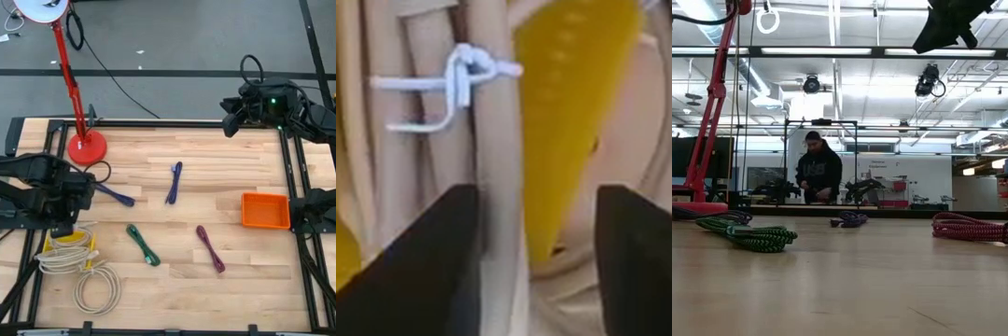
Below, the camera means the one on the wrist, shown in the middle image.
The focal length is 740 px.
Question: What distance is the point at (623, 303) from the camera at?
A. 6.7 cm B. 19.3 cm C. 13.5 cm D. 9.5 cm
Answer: D

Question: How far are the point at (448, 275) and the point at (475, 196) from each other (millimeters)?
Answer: 26 mm.

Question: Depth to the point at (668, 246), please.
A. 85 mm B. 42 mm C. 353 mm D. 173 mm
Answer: A

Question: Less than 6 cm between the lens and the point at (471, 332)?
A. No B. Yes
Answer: A

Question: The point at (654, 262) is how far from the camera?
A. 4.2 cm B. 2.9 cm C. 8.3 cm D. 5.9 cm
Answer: C

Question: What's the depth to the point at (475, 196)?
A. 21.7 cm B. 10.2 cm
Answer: B

